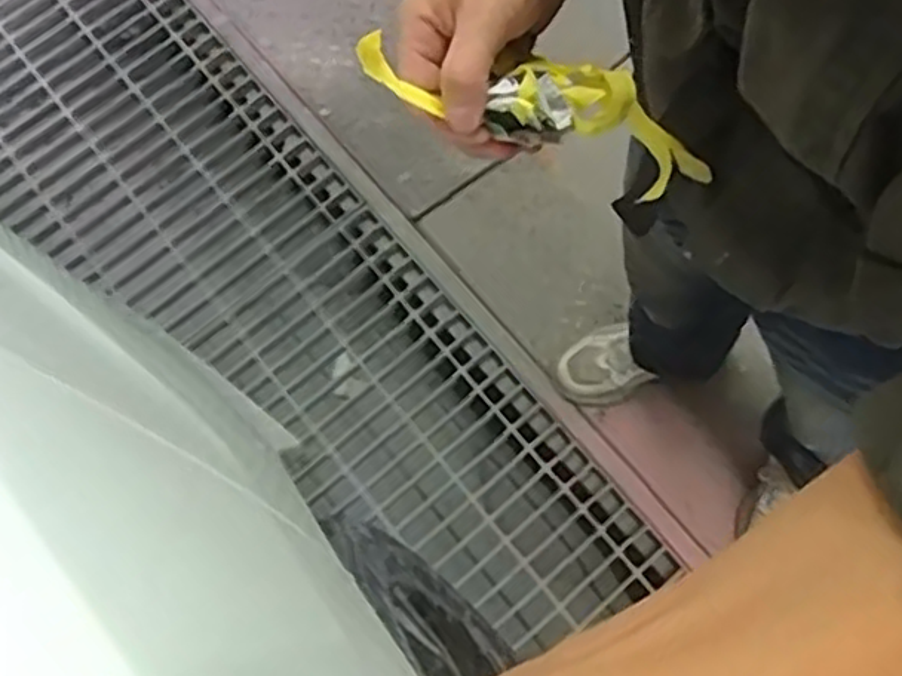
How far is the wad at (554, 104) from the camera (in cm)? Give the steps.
Edge pixels: (360, 38), (711, 179)
Physical span ~ 17.8 cm
Apparent span = sqrt((711 - 360)**2 + (179 - 38)**2) = 378 px
Focal length ~ 910 px
Distance from the camera = focal length * physical span / apparent span = 910 * 17.8 / 378 = 42.9 cm
